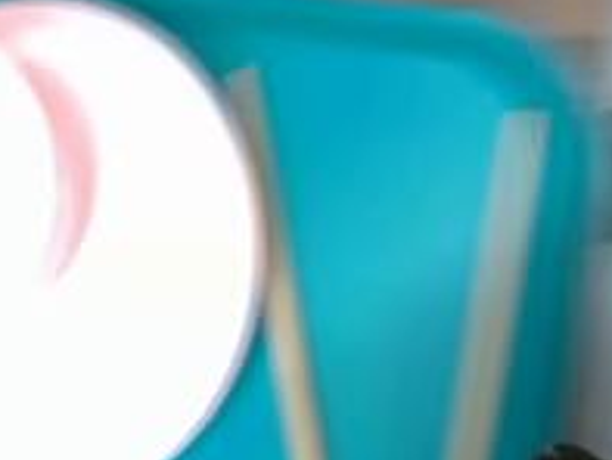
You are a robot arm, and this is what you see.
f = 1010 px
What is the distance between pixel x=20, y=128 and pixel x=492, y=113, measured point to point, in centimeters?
15.8cm
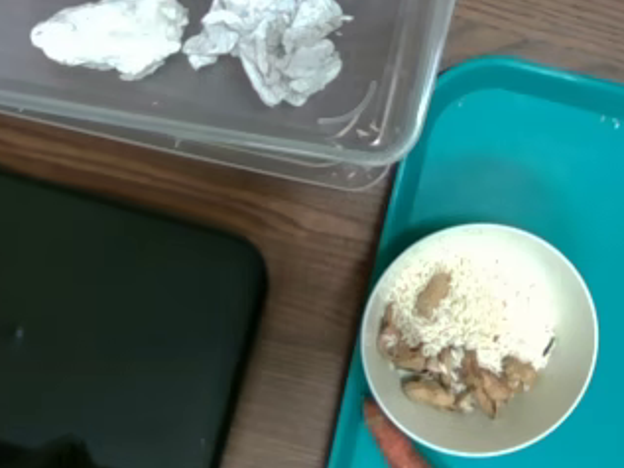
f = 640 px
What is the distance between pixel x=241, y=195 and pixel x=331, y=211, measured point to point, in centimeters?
5.1cm
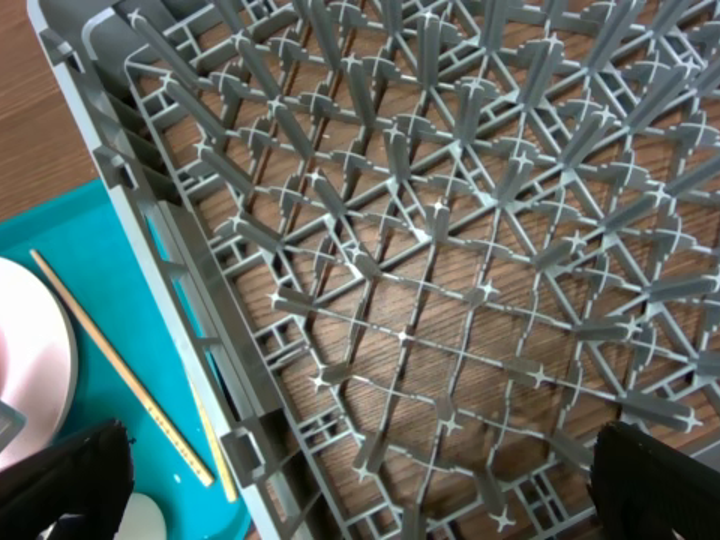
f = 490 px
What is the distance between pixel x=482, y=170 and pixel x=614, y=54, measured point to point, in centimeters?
12.7cm
